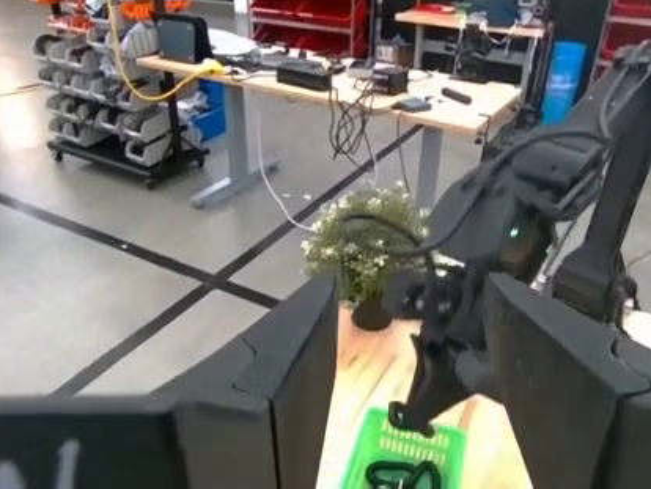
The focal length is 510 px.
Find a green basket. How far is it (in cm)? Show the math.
Location: (386, 444)
Edges: (354, 448), (464, 448)
Size in pixels = 464 - 354 = 110 px
Physical size ≈ 12.1 cm
Depth = focal length * physical size / size in pixels = 510 * 12.1 / 110 = 56.1 cm
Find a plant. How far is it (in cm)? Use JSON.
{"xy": [360, 268], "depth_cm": 68.2}
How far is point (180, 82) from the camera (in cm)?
278.3
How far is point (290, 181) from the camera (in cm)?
324.3
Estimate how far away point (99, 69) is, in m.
2.875
